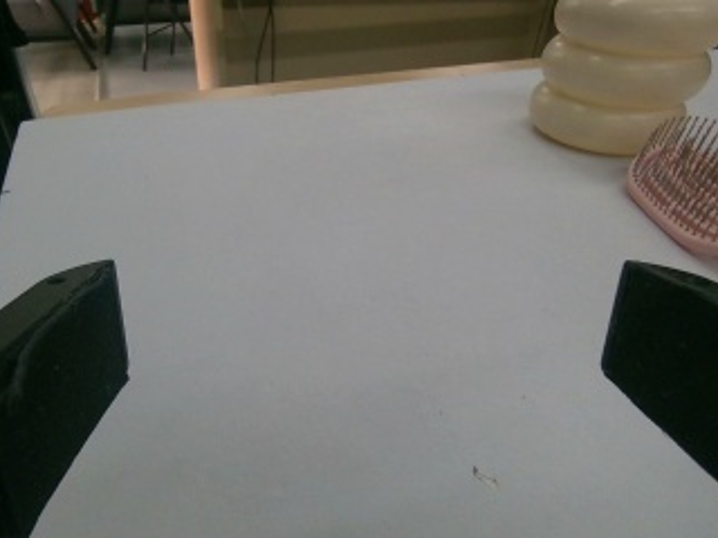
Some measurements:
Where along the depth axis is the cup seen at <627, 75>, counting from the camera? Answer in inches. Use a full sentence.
Measured from the camera, the cup seen at <627, 75> is 12.8 inches away.
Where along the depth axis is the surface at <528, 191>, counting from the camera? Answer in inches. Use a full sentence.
Measured from the camera, the surface at <528, 191> is 12.1 inches away.
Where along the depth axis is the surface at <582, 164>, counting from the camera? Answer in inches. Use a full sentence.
Measured from the camera, the surface at <582, 164> is 13.5 inches away.
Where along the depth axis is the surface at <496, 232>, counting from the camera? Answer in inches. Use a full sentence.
Measured from the camera, the surface at <496, 232> is 10.5 inches away.
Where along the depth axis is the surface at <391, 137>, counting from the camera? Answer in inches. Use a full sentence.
Measured from the camera, the surface at <391, 137> is 14.4 inches away.
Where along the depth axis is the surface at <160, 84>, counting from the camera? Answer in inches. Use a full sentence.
Measured from the camera, the surface at <160, 84> is 106.9 inches away.
